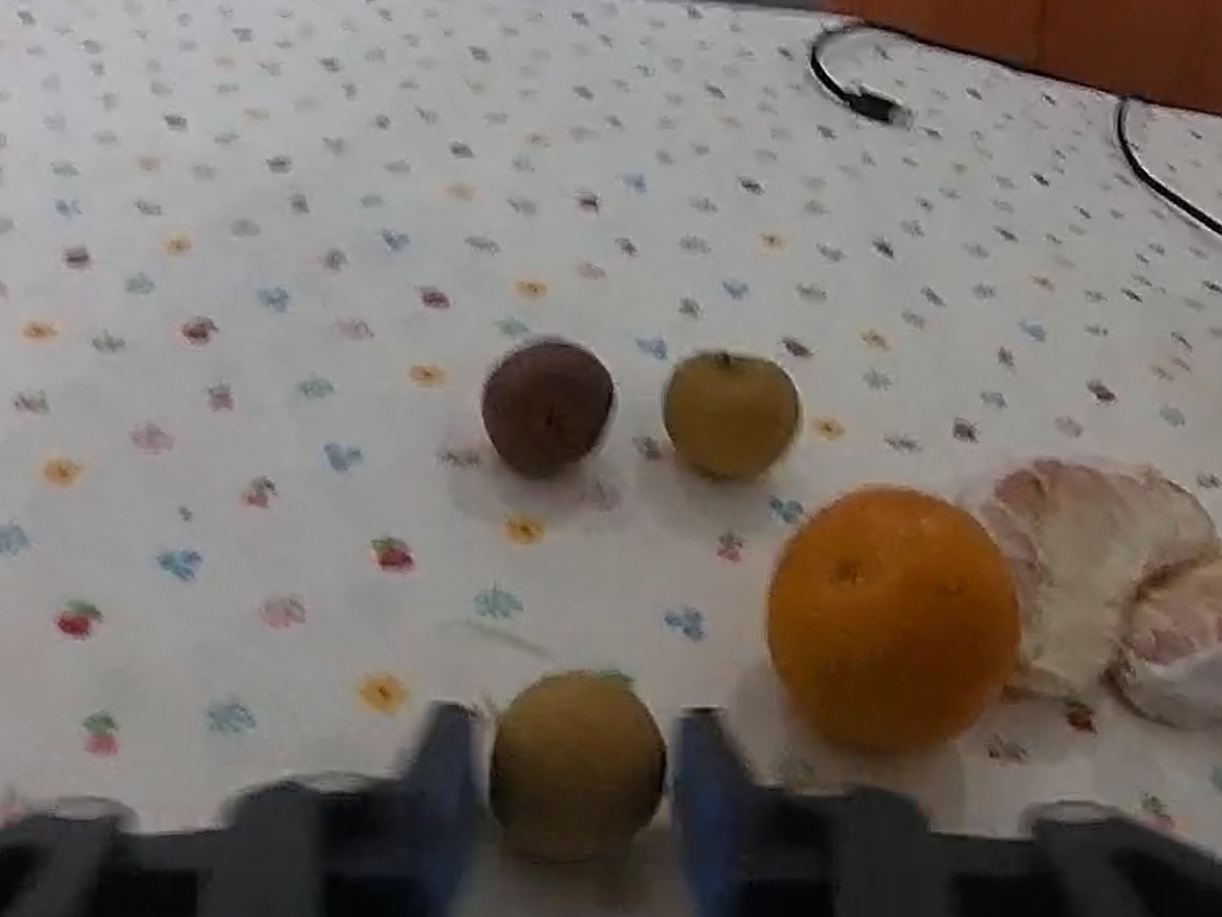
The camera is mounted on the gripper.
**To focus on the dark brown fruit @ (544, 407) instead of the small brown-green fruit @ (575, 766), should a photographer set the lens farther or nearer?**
Farther.

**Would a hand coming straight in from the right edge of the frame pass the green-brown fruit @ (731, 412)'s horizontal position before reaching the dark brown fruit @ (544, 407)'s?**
Yes.

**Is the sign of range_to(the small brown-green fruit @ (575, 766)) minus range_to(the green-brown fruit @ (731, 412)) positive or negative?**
Negative.

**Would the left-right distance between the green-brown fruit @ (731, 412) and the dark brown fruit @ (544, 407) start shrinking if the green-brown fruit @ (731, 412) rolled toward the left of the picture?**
Yes.

